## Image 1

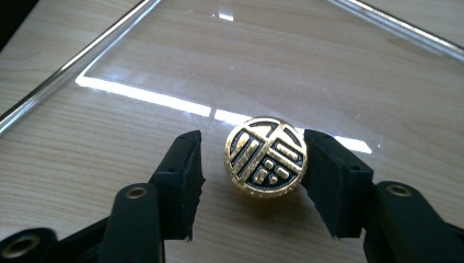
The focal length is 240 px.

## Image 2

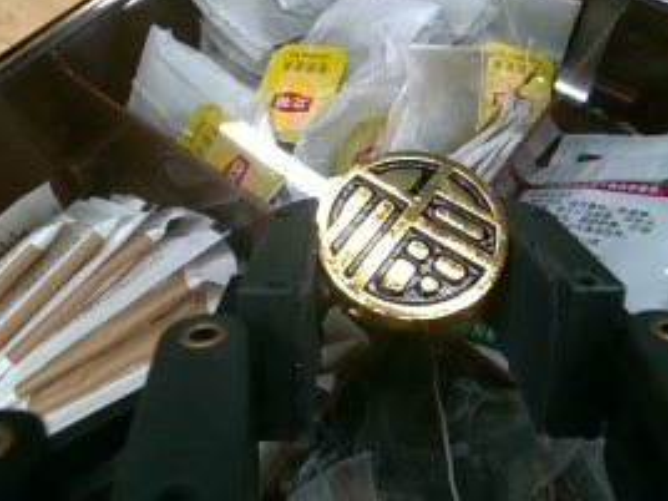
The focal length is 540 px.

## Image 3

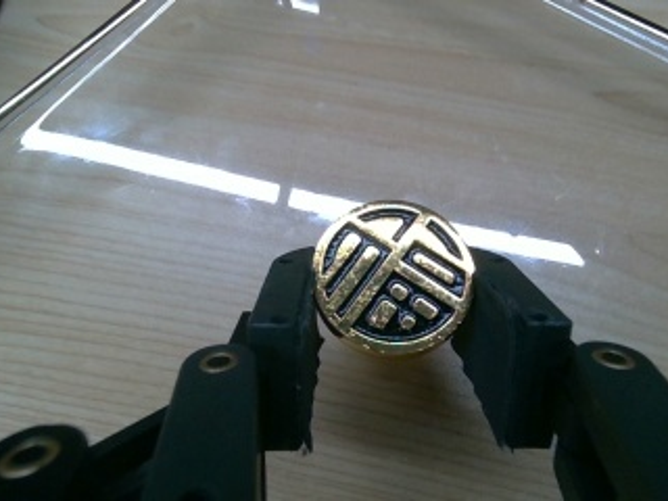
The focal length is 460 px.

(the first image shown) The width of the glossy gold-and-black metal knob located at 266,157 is 0.028 metres.
